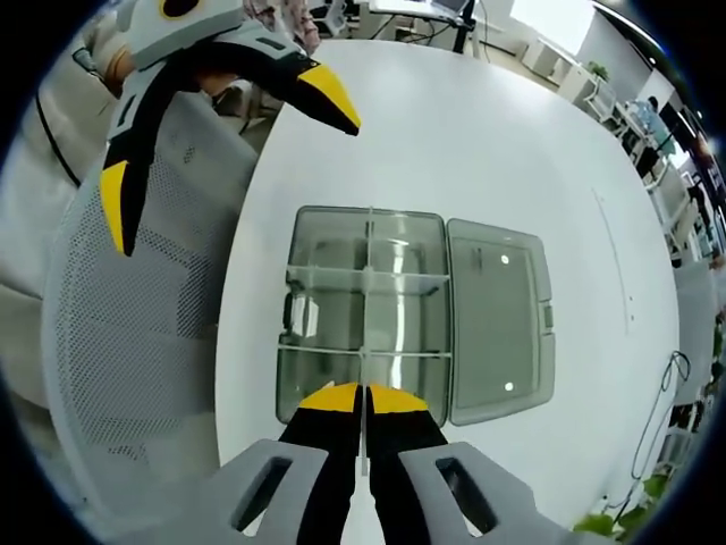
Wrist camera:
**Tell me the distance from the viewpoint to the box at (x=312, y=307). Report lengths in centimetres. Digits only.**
19.8

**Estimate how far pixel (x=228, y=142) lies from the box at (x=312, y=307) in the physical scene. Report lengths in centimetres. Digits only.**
21.2

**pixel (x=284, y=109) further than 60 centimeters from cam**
No

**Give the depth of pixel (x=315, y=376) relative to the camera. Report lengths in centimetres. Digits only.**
18.1

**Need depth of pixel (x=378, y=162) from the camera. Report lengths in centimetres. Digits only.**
24.8

